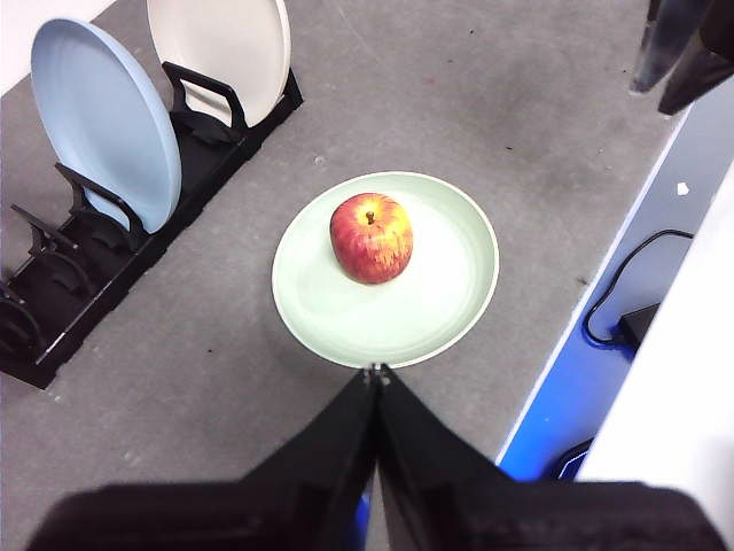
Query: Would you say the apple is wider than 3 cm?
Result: Yes
